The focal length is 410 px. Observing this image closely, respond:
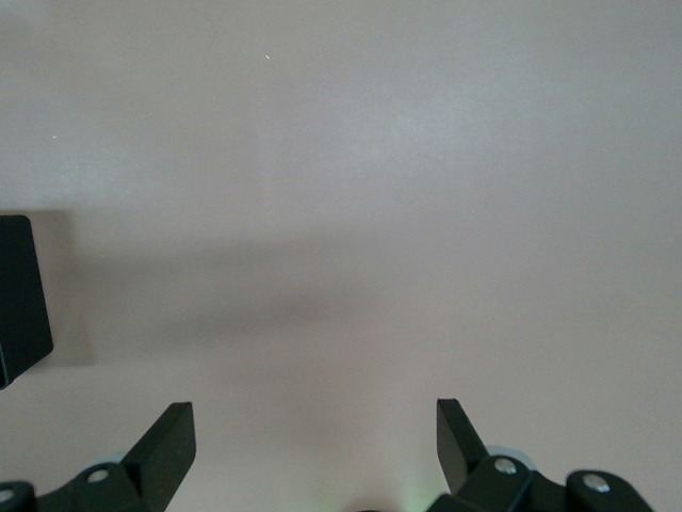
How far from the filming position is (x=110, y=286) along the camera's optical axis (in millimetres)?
643

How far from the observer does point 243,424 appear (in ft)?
2.238

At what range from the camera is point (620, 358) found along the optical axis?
0.633 m

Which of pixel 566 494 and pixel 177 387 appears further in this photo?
pixel 177 387

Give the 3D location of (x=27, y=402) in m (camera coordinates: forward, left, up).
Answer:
(0.692, 0.536, -0.245)

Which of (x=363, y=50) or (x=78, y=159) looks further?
(x=78, y=159)

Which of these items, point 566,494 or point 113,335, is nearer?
point 566,494

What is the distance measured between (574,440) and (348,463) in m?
0.371

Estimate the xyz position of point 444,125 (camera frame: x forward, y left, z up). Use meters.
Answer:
(0.574, -0.141, 0.185)

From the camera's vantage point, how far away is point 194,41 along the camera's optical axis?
56.5cm

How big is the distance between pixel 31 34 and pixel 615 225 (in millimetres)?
871

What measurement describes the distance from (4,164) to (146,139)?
223 millimetres

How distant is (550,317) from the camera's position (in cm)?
62.4

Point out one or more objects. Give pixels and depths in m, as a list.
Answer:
- box [20,298]: 0.587 m

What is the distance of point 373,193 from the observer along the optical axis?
23.55 inches

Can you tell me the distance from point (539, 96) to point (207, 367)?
640 mm

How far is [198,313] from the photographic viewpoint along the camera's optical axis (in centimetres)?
64.6

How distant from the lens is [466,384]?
652 millimetres
